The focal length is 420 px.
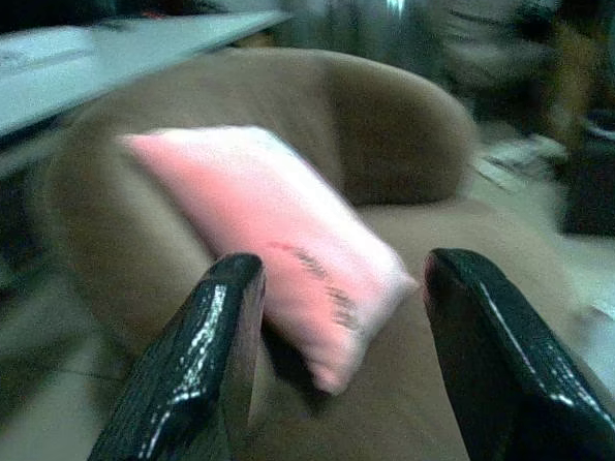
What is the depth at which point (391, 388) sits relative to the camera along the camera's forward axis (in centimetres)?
53.1

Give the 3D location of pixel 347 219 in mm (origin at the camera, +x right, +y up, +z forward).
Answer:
(57, 15, 600)

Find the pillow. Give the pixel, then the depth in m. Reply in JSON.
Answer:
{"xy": [267, 231], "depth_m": 0.502}

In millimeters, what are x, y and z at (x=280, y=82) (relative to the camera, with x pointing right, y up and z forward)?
(-53, 292, 833)

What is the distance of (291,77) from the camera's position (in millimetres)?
845

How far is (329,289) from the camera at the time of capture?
490 mm

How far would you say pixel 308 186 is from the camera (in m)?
0.601

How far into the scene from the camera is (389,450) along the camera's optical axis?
18.73 inches

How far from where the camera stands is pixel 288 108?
32.54 inches

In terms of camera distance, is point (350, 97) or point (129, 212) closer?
point (129, 212)

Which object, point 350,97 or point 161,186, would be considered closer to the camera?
point 161,186

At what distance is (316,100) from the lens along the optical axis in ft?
2.807

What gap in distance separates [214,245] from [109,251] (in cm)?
11.5

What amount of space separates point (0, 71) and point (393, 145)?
2.677 feet

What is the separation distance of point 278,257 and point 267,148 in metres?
0.194

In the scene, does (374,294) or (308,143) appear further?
(308,143)

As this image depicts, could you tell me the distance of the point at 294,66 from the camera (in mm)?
854

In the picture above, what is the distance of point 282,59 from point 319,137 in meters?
0.174
